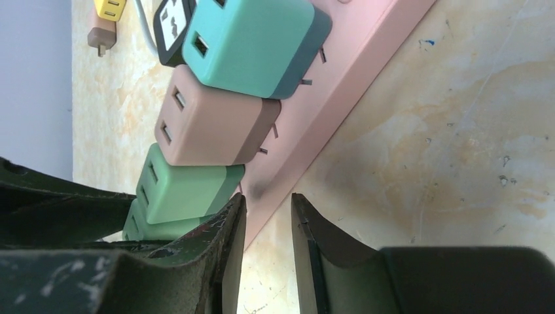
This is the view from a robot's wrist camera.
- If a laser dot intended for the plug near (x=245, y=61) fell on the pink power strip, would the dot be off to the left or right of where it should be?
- Right
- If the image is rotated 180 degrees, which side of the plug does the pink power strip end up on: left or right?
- Left
